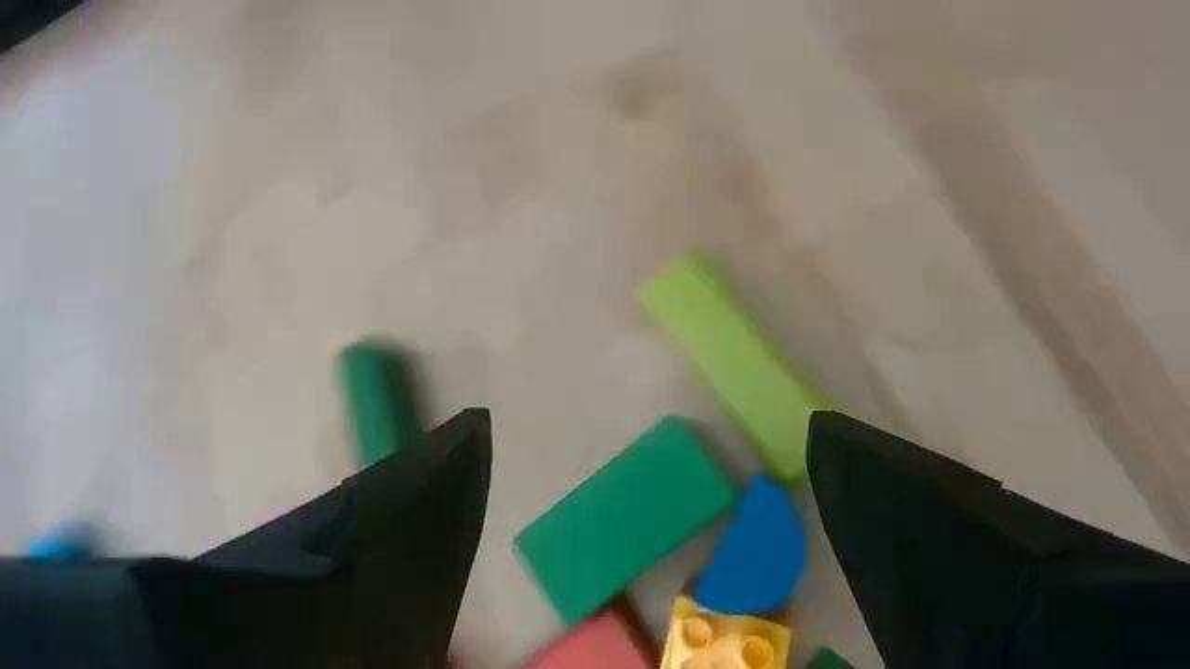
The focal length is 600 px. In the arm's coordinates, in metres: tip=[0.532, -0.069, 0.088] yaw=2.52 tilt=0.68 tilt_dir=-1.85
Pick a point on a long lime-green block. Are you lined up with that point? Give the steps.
Long lime-green block: at (709, 326)
Going straight down, the gripper lands at: (696, 471)
Offset right in the image ≈ 0.006 m
Offset up in the image ≈ 0.043 m
Image right, in the arm's axes = (cos(yaw), sin(yaw)) = (cos(2.52), sin(2.52)) = (-0.813, 0.582)
Image up, in the arm's axes = (-sin(yaw), cos(yaw)) = (-0.582, -0.813)
Move = offset right * image right + offset up * image up = 0.006 * (-0.813, 0.582) + 0.043 * (-0.582, -0.813) = (-0.030, -0.031) m
Target = tip + move = (0.532, -0.069) + (-0.030, -0.031) = (0.502, -0.100) m
Distance to move = sqrt((-0.030)^2 + (-0.031)^2) = 0.043 m
Lined up (within 0.02 m)? 0.043 >= 0.02, so no
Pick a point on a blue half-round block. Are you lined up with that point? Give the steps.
Blue half-round block: at (746, 584)
Going straight down, the gripper lands at: (696, 471)
Offset right in the image ≈ 0.012 m
Offset up in the image ≈ -0.030 m
Image right, in the arm's axes = (cos(yaw), sin(yaw)) = (cos(2.52), sin(2.52)) = (-0.813, 0.582)
Image up, in the arm's axes = (-sin(yaw), cos(yaw)) = (-0.582, -0.813)
Move = offset right * image right + offset up * image up = 0.012 * (-0.813, 0.582) + (-0.030) * (-0.582, -0.813) = (0.008, 0.031) m
Target = tip + move = (0.532, -0.069) + (0.008, 0.031) = (0.540, -0.038) m
Distance to move = sqrt(0.008^2 + 0.031^2) = 0.032 m
Lined up (within 0.02 m)? 0.032 >= 0.02, so no
